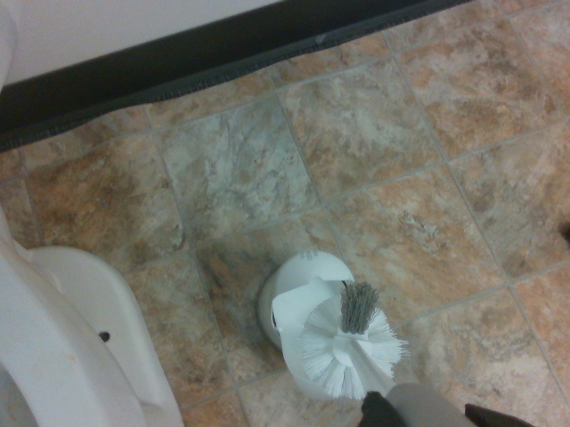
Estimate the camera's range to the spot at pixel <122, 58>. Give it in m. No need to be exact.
Depth: 0.75m.

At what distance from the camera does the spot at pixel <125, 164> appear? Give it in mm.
Maybe 811mm.

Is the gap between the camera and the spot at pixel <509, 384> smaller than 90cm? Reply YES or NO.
YES

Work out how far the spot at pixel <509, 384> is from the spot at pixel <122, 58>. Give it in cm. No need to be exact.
68cm or so.

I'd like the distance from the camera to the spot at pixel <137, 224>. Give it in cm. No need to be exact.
Approximately 79cm.

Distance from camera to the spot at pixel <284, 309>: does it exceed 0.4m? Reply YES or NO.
YES

